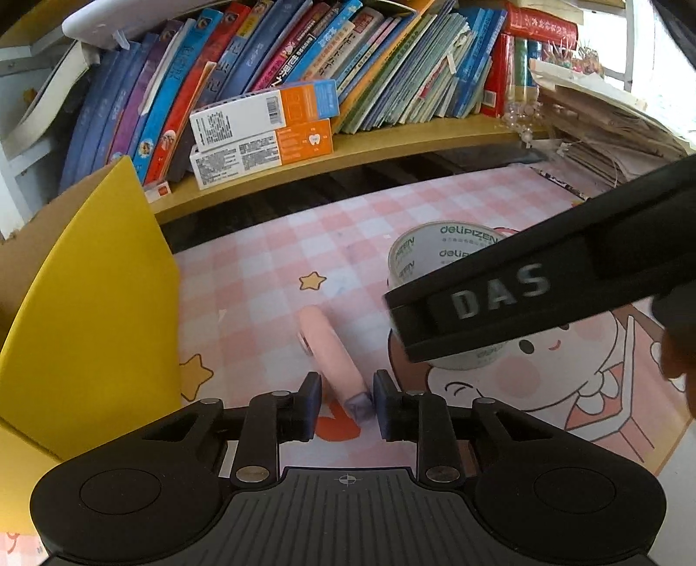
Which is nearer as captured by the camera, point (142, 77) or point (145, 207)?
point (145, 207)

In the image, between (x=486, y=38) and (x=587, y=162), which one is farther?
(x=587, y=162)

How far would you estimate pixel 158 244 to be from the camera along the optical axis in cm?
21.6

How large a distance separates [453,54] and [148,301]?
45.2cm

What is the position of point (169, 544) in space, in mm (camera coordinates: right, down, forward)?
(-30, 40, 36)

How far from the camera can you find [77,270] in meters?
0.099

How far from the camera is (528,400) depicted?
15.0cm

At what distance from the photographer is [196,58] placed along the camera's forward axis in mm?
243

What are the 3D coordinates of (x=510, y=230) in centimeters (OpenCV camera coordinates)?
(14.3, -6.2, 25.9)

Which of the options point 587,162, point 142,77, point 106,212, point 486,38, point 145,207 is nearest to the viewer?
point 106,212

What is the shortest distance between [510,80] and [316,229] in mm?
434

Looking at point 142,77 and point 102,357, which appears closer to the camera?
point 102,357

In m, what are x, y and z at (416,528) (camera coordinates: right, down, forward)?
(0.011, 0.039, 0.045)

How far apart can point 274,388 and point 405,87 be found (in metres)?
0.375

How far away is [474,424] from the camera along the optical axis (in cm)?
8.5

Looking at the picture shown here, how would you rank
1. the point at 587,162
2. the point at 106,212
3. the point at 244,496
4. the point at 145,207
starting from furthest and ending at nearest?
the point at 587,162, the point at 145,207, the point at 106,212, the point at 244,496

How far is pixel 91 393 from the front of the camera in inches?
3.41

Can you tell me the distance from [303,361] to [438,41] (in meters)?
0.415

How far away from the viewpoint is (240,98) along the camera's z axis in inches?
10.12

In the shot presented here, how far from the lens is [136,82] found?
23.1 centimetres

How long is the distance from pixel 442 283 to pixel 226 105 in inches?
10.62

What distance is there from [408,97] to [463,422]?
0.395 meters

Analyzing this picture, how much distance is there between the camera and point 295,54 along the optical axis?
27.4 centimetres
